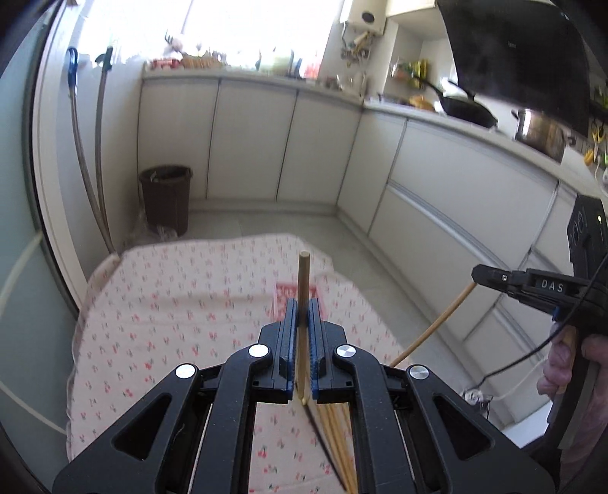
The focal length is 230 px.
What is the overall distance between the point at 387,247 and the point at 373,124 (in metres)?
0.676

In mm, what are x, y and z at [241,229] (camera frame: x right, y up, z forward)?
(-327, 97, 1192)

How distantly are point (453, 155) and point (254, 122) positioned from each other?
0.929m

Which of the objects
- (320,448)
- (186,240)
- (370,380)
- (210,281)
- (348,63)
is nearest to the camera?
(370,380)

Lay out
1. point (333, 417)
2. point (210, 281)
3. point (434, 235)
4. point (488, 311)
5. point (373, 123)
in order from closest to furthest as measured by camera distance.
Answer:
point (333, 417) < point (210, 281) < point (488, 311) < point (434, 235) < point (373, 123)

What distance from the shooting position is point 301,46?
4.170 ft

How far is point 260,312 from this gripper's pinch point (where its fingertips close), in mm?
336

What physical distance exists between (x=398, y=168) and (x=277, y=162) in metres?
0.638

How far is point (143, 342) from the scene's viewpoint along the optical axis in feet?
1.017

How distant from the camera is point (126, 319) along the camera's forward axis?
0.334 meters

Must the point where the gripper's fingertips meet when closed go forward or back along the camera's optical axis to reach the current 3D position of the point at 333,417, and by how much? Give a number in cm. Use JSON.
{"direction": "forward", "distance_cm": 15.6}

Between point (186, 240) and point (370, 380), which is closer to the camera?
point (370, 380)

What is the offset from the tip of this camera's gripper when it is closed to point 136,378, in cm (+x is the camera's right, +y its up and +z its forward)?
(-26.1, -16.9, 12.2)

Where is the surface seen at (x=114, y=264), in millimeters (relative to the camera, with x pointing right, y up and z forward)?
(-482, -41, 451)

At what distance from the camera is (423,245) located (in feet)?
2.892

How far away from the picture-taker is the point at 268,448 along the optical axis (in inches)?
9.03

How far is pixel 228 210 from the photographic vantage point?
1.305 meters

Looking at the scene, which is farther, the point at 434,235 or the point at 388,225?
the point at 388,225

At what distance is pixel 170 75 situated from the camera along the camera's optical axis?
2.431ft

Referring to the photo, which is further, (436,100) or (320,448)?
(436,100)

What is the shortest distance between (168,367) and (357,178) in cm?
127.3

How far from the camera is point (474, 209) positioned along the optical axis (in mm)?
648

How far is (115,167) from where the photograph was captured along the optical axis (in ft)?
2.218

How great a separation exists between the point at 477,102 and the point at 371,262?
1.003 m

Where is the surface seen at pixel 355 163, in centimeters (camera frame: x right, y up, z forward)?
(30.2, 49.7, 130.0)

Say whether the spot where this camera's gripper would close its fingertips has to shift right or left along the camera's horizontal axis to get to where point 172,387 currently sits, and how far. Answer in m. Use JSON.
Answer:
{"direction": "left", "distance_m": 0.040}

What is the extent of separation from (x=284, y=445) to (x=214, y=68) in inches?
56.61
